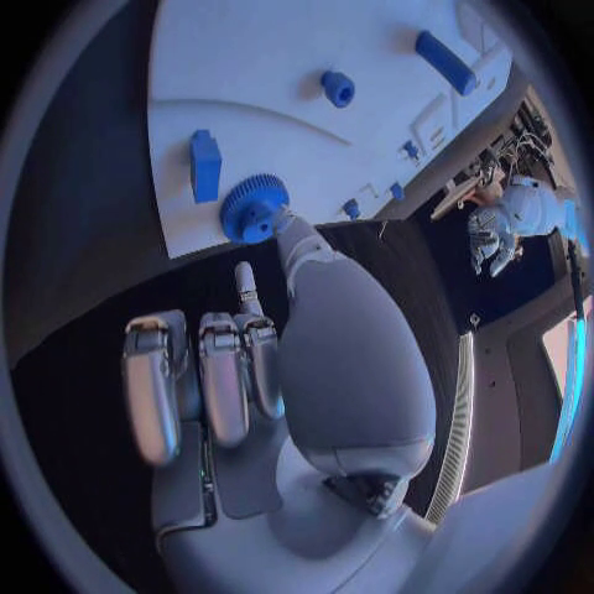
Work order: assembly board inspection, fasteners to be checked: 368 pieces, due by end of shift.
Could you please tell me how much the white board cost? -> Sorry, the photo can't show that.
Which is farther out, the spot at (305, 129) or the spot at (292, 167)? -> the spot at (292, 167)
am i right that the spot at (282, 110) is further from camera than the blue gear at (253, 206) -> no
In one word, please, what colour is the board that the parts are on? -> White
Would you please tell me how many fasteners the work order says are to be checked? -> The work order says 368 pieces are to be checked.
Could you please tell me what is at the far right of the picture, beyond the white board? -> It appears to be another robotic hand and arm, light grey or white in colour.
